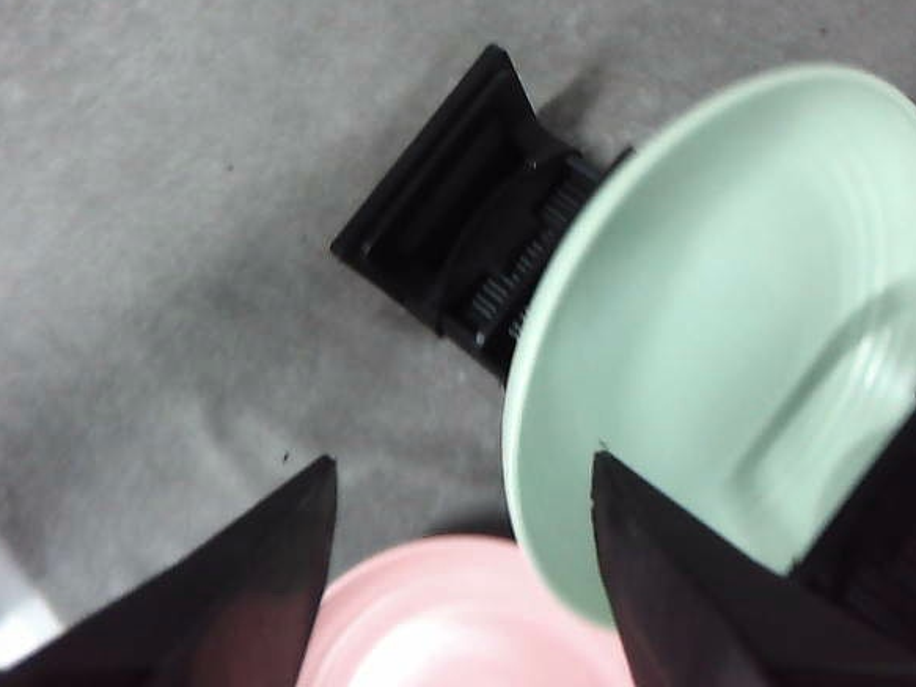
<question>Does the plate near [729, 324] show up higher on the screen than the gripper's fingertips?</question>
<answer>yes</answer>
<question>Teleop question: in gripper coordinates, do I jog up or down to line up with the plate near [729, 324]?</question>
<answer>down</answer>
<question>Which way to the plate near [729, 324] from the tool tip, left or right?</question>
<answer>right</answer>
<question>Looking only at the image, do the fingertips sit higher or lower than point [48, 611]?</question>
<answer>higher</answer>
